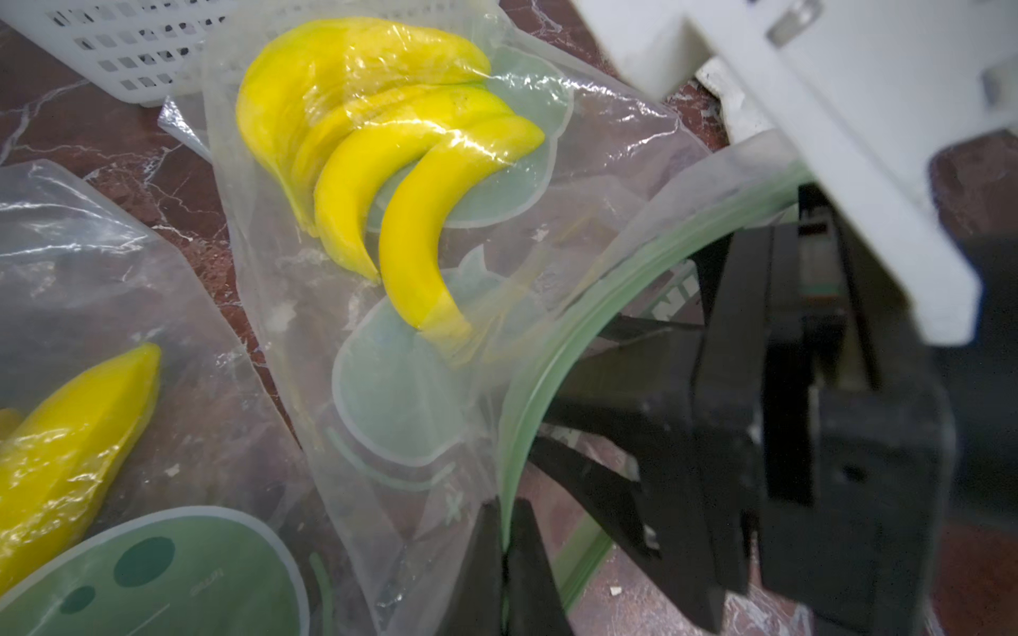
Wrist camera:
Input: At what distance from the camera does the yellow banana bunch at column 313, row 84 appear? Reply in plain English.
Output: Depth: 0.197 m.
